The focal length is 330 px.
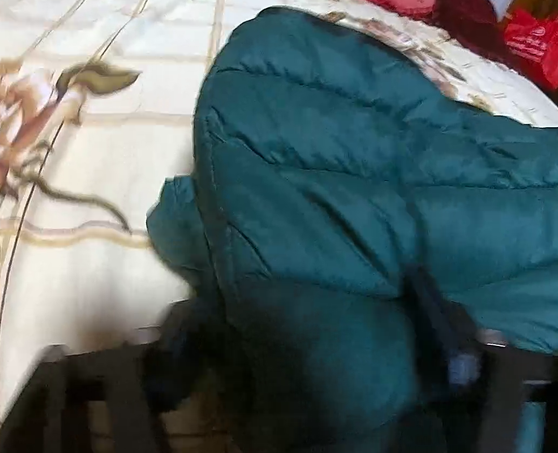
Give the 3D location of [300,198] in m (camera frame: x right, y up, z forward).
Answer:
(0.007, 0.009, 0.111)

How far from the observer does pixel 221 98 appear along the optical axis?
0.122m

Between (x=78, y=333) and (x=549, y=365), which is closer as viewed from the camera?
(x=549, y=365)

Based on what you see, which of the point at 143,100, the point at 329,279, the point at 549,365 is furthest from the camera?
the point at 143,100

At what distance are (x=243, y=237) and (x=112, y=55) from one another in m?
0.231

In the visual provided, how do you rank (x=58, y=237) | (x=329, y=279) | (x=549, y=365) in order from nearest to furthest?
(x=549, y=365)
(x=329, y=279)
(x=58, y=237)

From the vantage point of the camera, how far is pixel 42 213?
137mm

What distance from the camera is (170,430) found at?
0.102 m

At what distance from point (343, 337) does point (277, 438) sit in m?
0.034

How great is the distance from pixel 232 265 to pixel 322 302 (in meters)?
0.030

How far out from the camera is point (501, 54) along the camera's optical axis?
32.04 inches

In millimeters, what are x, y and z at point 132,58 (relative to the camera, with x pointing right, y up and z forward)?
(-126, 136, 233)

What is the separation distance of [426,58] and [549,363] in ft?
1.645

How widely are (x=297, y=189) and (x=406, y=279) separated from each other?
4.8cm

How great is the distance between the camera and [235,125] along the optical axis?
0.119 metres

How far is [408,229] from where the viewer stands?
0.112 meters

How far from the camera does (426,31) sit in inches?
23.73

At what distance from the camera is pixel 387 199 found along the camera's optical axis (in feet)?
0.375

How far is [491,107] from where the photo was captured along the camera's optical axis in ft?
1.264

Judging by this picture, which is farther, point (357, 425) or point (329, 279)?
point (329, 279)

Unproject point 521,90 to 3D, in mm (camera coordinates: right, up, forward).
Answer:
(524, 290, 539)

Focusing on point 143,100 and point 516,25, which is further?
point 516,25

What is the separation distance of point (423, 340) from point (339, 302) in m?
0.027
